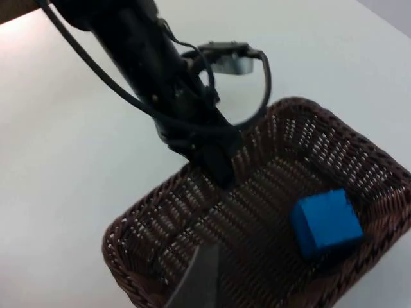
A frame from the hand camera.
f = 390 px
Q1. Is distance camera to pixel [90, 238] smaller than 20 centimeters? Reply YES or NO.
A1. NO

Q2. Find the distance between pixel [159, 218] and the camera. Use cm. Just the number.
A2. 42.0

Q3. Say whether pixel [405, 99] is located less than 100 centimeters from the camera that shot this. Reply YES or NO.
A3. YES

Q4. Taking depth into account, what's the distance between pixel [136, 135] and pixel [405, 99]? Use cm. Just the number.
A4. 39.1

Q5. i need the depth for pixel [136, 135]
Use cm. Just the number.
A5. 54.2

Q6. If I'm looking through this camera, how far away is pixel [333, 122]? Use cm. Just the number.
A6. 45.2

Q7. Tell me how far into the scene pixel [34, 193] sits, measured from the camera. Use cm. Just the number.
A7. 49.7

